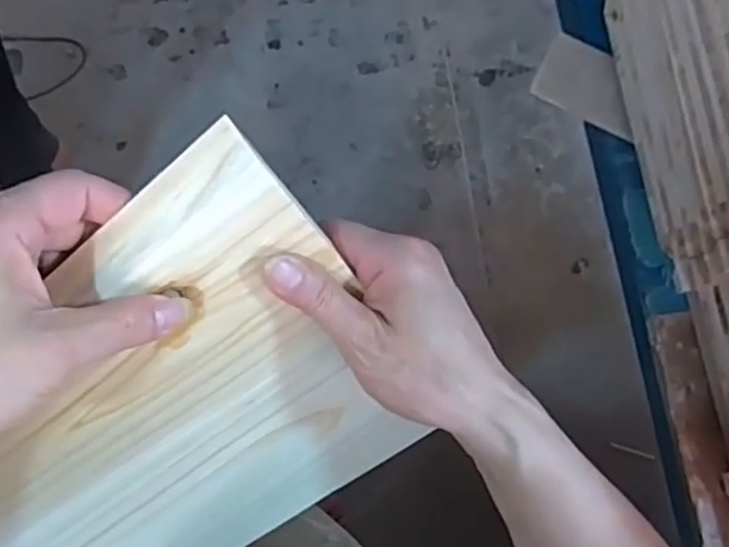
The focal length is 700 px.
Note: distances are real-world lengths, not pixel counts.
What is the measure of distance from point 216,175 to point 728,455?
52.4 cm

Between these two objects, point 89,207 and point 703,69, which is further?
point 703,69

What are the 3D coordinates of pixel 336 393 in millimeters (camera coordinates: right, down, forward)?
(-16, 69, 393)

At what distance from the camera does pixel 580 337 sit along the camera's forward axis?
1.470 m

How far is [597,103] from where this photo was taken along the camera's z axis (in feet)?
2.229

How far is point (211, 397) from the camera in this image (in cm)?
37.2

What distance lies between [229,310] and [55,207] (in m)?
0.094

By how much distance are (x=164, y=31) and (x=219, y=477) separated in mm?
1280

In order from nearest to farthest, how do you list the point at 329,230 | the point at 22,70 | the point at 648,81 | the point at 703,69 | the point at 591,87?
the point at 329,230
the point at 703,69
the point at 648,81
the point at 591,87
the point at 22,70

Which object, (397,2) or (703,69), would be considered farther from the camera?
(397,2)

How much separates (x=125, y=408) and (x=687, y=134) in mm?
471

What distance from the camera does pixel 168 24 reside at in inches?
58.49

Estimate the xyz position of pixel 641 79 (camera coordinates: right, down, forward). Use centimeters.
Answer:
(23.0, -16.1, 62.3)

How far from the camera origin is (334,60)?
1.530m

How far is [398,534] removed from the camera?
1388 millimetres

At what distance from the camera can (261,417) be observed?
0.390 m

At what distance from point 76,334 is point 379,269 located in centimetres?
14.4

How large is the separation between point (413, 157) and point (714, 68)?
0.991 metres

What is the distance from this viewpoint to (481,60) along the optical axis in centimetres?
159.1

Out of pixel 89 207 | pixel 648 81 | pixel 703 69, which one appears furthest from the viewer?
pixel 648 81

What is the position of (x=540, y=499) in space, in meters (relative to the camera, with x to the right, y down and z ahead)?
(0.087, 0.114, 0.349)

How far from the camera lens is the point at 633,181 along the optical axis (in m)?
0.674

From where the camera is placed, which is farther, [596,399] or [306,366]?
[596,399]
